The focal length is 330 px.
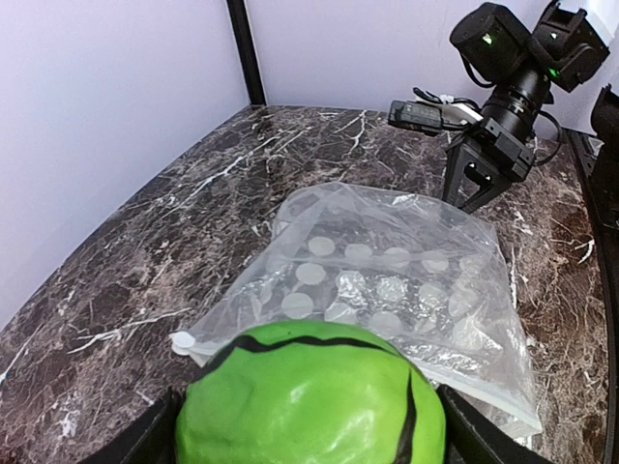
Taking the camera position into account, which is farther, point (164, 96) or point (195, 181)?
point (164, 96)

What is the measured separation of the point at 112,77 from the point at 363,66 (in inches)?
19.86

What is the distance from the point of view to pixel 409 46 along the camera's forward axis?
57.0 centimetres

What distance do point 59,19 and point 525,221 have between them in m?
0.73

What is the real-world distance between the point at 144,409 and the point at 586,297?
0.45m

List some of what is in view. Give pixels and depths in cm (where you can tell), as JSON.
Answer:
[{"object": "bag", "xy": [387, 280]}, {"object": "ball", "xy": [309, 396], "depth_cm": 6.3}]

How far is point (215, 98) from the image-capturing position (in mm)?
703

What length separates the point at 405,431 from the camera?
0.203 feet

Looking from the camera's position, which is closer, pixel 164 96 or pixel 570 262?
pixel 570 262

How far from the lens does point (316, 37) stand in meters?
0.65

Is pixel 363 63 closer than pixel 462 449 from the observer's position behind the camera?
No

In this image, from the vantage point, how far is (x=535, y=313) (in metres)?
0.26

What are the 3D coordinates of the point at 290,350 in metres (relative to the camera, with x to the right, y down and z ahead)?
(-0.002, 0.027, 0.074)

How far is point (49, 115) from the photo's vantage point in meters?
0.39

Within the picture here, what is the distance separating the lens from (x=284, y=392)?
0.06m

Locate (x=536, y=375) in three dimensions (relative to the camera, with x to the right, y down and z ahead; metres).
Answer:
(0.202, 0.122, 0.217)

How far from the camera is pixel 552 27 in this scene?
229 mm
